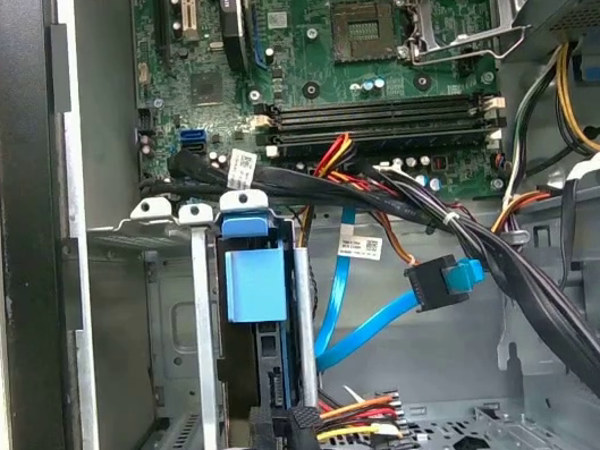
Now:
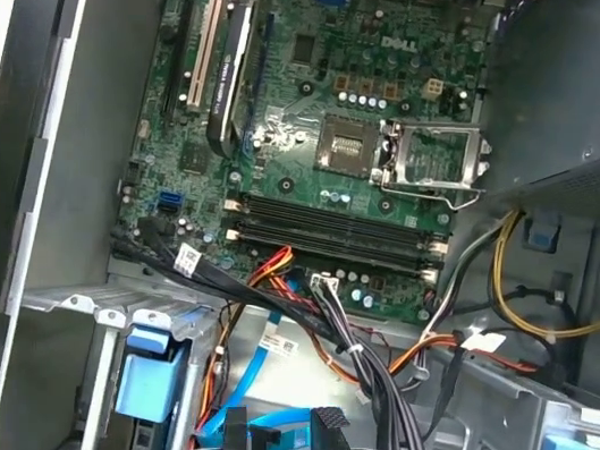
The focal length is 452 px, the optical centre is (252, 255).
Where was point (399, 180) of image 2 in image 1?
[430, 49]
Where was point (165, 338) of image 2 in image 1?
[264, 218]
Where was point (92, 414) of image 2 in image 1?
[202, 338]
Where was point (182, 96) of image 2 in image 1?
[175, 26]
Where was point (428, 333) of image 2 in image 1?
[510, 197]
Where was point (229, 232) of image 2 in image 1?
[268, 149]
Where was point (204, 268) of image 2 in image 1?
[263, 173]
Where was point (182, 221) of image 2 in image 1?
[212, 155]
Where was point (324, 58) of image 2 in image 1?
out of view
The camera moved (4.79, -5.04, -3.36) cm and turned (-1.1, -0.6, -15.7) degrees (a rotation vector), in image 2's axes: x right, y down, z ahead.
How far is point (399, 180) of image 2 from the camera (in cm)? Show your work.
Match in image 1: (430, 49)
Lens distortion: small
With the camera's turn undone = (430, 49) rotated by (1.1, 0.6, 15.7) degrees = (488, 95)
Disparity in x = 488 - 399 = 89 px
Pixels from centre = 488 - 252 = 236 px
Depth = (focal length * move right - pixels from centre * move ahead) / disparity = (452 * 4.79 - 236 * (-3.36)) / 89 = (2165.08 - (-792.96)) / 89 = 2958.04 / 89 = 33.2 cm
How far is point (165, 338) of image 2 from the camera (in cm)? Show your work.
Match in image 1: (264, 218)
Lens distortion: small
With the camera's turn undone = (264, 218) rotated by (1.1, 0.6, 15.7) degrees = (279, 215)
Disparity in y = 215 - 338 = -123 px
Pixels from centre = 215 - 255 = -40 px
Depth = (focal length * move down - pixels from centre * move ahead) / disparity = (452 * (-5.04) - (-40) * (-3.36)) / (-123) = (-2278.08 - 134.4) / (-123) = -2412.48 / (-123) = 19.6 cm
